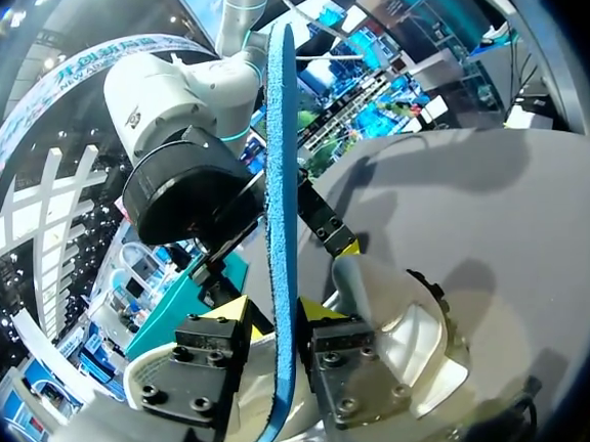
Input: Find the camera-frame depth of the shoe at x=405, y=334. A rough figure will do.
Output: The shoe at x=405, y=334 appears at a camera distance of 3 in.
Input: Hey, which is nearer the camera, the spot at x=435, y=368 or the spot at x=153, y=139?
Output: Of the two, the spot at x=435, y=368 and the spot at x=153, y=139, the one nearest the camera is the spot at x=435, y=368.
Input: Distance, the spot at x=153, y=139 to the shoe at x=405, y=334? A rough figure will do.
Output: The distance separating the spot at x=153, y=139 and the shoe at x=405, y=334 is roughly 9 in.
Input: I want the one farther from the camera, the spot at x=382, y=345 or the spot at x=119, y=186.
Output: Between the spot at x=119, y=186 and the spot at x=382, y=345, the one that lies farther from the camera is the spot at x=119, y=186.
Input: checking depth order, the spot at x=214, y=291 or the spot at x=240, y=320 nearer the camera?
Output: Measured from the camera, the closer of the spot at x=214, y=291 and the spot at x=240, y=320 is the spot at x=240, y=320.
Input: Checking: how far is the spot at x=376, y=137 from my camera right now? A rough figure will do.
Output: From the viewpoint of this photo, the spot at x=376, y=137 is 26 in away.
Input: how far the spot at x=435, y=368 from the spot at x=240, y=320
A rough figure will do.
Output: The distance separating the spot at x=435, y=368 and the spot at x=240, y=320 is roughly 4 in.
